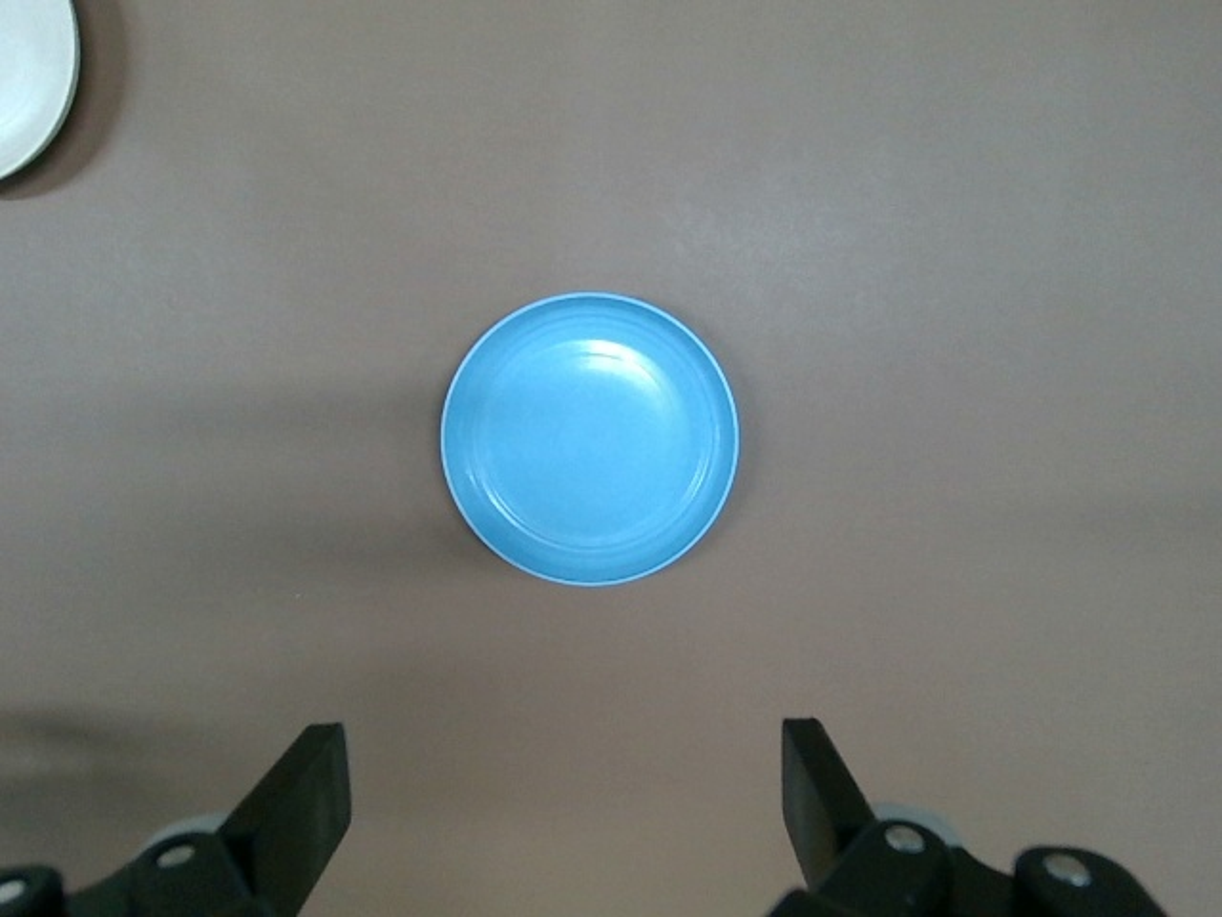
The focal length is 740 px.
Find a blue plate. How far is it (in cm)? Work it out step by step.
Pixel: (589, 436)
Endpoints: (440, 439), (739, 439)
Size in pixels = 739 − 440 = 299 px
Physical size ≈ 20.0 cm
Distance = focal length × physical size ÷ size in pixels = 740 × 20.0 ÷ 299 = 49.5 cm
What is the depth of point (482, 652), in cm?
54.7
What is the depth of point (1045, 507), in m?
0.521
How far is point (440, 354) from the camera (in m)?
0.505
